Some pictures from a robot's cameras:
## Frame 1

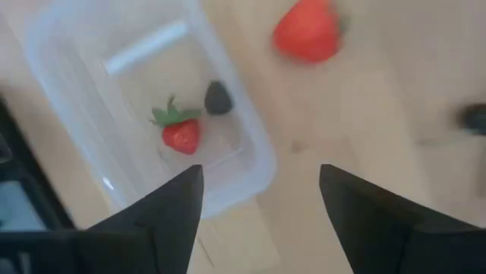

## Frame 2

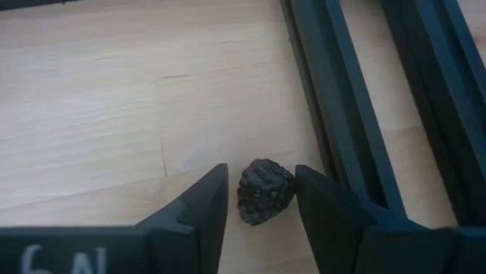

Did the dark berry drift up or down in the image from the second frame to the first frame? up
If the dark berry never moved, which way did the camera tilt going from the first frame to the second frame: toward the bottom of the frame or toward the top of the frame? toward the top of the frame
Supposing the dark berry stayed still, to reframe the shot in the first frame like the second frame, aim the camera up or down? up
